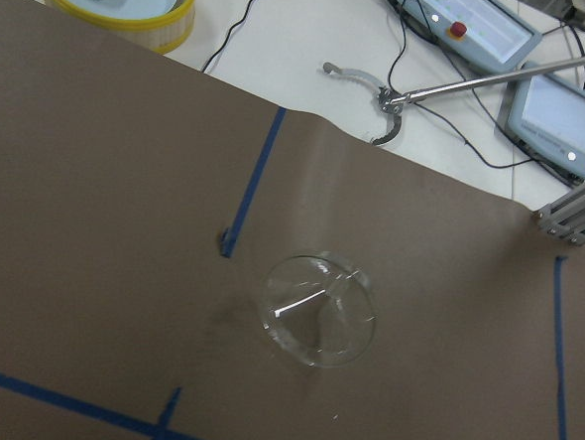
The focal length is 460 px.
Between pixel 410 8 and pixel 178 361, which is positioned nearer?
pixel 178 361

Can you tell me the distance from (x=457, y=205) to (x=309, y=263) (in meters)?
0.221

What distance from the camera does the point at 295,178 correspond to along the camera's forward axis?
1.763 feet

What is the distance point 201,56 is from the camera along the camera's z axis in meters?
0.725

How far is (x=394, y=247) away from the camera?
532mm

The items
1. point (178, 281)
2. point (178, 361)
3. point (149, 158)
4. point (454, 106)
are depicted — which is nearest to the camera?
point (178, 361)

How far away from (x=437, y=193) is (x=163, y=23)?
44.5 cm

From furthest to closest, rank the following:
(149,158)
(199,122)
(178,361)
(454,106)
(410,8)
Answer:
(410,8) → (454,106) → (199,122) → (149,158) → (178,361)

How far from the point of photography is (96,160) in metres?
0.482

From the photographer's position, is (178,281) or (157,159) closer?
(178,281)

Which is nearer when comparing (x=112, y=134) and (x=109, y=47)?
(x=112, y=134)

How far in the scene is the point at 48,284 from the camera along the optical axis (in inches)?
16.32

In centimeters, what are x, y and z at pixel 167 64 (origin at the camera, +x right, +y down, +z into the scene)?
(-15.2, -18.9, 56.2)

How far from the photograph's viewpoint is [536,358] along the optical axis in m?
0.516

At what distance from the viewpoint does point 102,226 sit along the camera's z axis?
452 millimetres

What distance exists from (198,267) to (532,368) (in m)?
0.383

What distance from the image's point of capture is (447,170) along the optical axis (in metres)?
0.758

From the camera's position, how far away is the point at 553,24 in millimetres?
1056

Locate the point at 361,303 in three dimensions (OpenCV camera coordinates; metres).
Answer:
(0.073, 0.089, 0.489)

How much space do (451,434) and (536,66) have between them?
0.736 meters

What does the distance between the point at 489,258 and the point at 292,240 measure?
0.249 metres

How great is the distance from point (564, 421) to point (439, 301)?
181 millimetres

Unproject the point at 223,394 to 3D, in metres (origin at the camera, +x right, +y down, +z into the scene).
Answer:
(-0.062, 0.157, 0.412)
